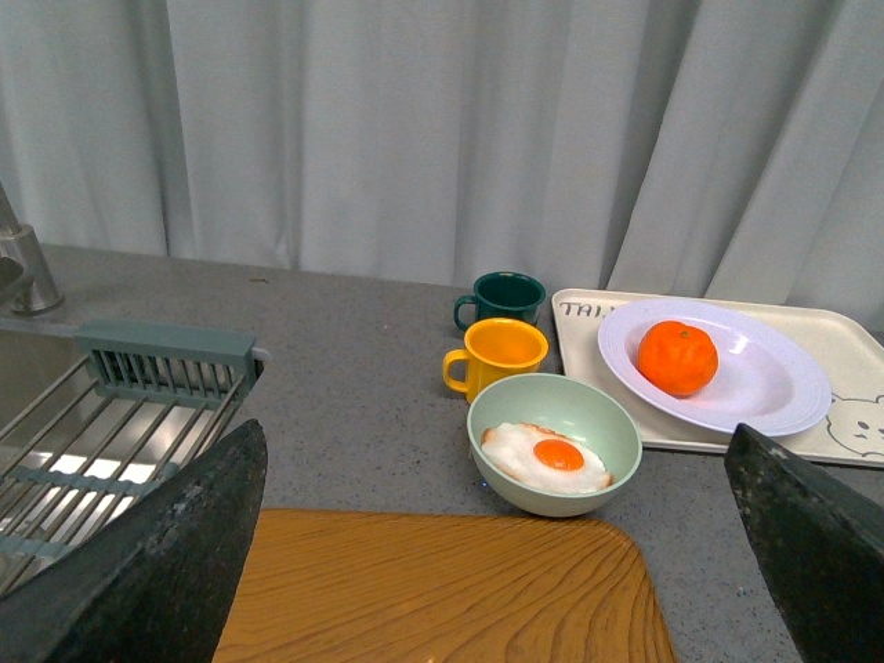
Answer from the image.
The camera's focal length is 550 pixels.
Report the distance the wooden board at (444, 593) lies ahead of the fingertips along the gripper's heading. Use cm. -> Around 14.5 cm.
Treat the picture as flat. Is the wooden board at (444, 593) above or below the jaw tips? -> Below.
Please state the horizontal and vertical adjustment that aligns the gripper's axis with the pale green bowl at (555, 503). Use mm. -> Right by 70 mm, then down by 225 mm.
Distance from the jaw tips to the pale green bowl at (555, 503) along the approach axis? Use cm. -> Around 19.7 cm.
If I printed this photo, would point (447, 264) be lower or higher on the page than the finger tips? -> Higher.
